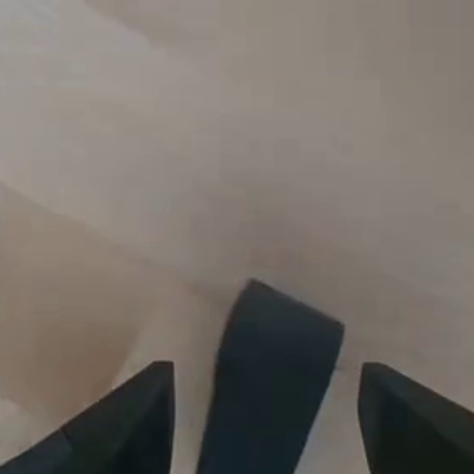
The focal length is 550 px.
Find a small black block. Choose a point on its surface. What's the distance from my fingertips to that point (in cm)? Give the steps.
Where the fingertips would meet: at (270, 391), depth ≈ 10.9 cm
Small black block: at (280, 345), depth ≈ 12.6 cm
Ahead = object depth - fingertip depth = 12.6 - 10.9 = 1.7 cm
Right of the fingertips ≈ 0.4 cm
Down from the fingertips ≈ -0.8 cm
Distance = sqrt(ahead^2 + right^2 + down^2) = sqrt(1.7^2 + 0.4^2 + (-0.8)^2) = 1.9 cm
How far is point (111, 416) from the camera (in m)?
0.080
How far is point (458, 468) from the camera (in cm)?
7.2
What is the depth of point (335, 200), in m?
0.125
